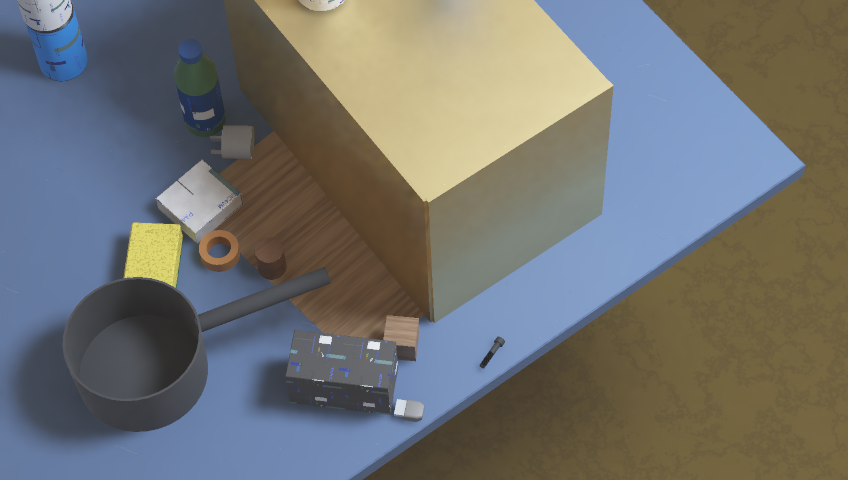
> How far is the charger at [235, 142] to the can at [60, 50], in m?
Straight line: 0.27 m.
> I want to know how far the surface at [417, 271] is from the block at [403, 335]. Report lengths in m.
I get 0.09 m.
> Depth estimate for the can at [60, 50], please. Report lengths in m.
Estimated at 2.86 m.
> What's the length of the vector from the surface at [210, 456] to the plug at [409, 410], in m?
That's roughly 0.25 m.
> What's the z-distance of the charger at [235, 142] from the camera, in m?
It's 2.83 m away.
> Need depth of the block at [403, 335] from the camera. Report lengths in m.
It's about 2.68 m away.
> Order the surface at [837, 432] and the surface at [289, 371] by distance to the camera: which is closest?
The surface at [289, 371].
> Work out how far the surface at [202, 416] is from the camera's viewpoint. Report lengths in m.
Depth: 2.67 m.
